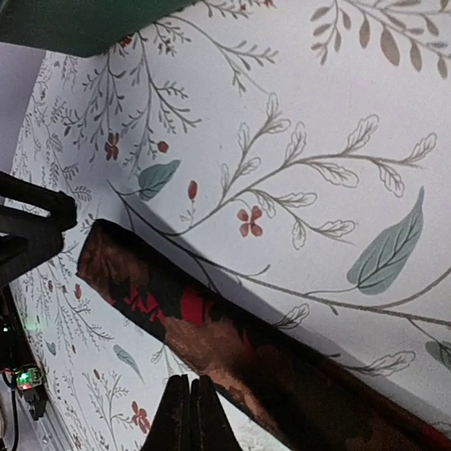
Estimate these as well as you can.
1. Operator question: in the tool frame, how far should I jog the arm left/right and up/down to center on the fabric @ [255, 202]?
It's 0.9 inches to the right and 1.8 inches up in the gripper's frame.
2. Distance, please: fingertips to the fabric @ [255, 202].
2.7 inches away.
